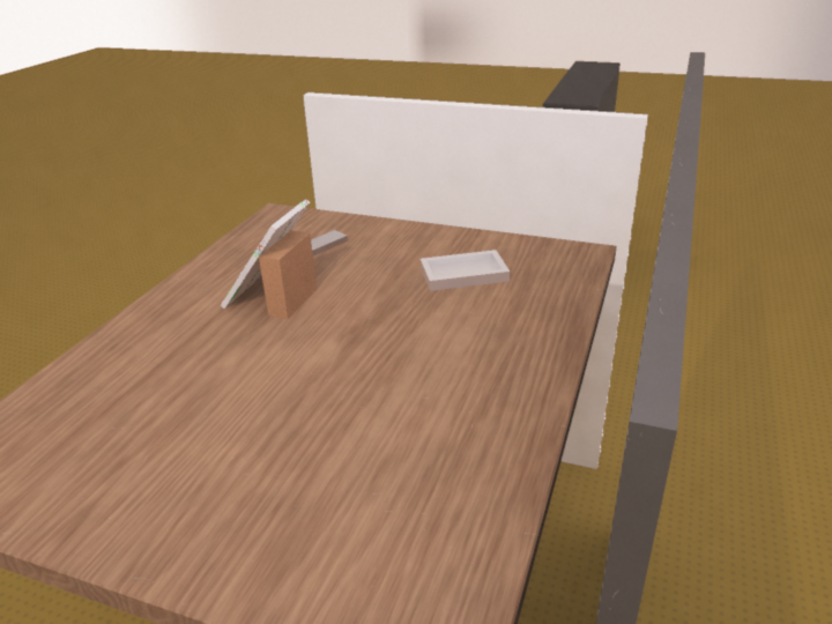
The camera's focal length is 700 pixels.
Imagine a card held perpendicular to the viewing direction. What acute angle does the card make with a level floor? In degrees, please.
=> 59
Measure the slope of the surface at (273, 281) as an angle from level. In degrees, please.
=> 90
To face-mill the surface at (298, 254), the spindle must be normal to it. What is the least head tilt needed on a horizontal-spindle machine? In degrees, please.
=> 0
